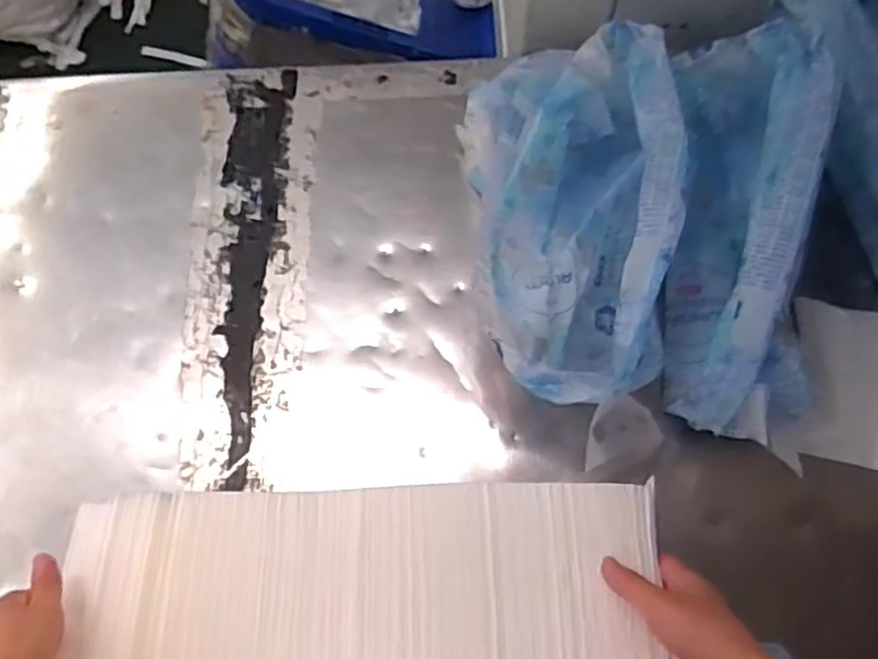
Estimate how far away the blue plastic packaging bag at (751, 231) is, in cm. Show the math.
Edges: (772, 19), (759, 443)
Real span ≈ 34.7 cm
Span in the image = sqrt((772 - 759)^2 + (443 - 19)^2) = 424 px
Focal length ≈ 710 px
Depth = focal length * real span / span in the image = 710 * 34.7 / 424 = 58.1 cm
